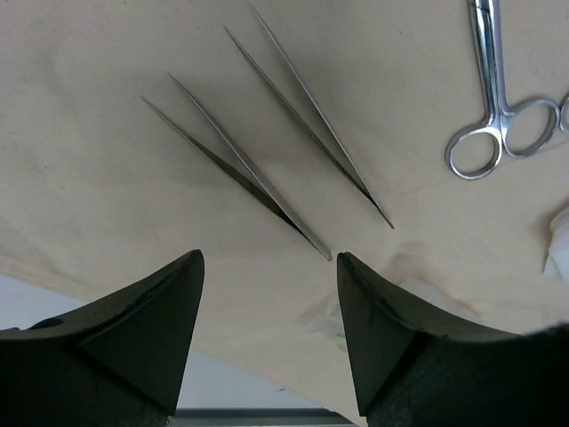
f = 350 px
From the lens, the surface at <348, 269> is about 12.3 cm away.
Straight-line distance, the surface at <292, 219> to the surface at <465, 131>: 9.7 cm.
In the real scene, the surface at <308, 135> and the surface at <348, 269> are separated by 7.0 cm, point to point.
